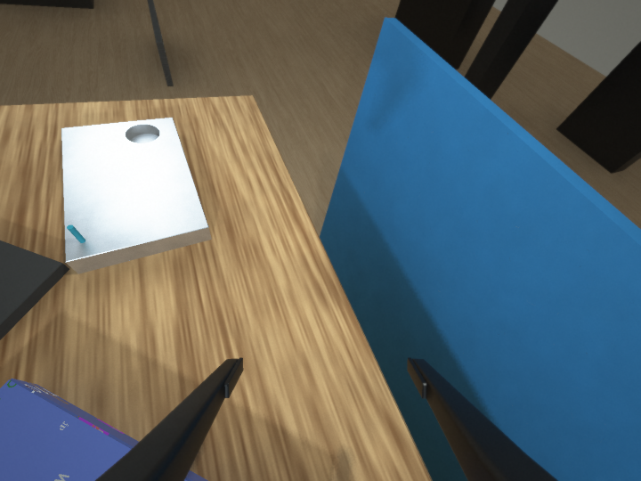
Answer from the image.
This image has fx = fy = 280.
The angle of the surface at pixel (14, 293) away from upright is 90 deg.
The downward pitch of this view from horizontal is 54 deg.
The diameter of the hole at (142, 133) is 3.5 cm.
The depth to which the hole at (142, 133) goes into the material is 1.2 cm.
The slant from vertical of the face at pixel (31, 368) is 90 deg.
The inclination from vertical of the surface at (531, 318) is 0 deg.
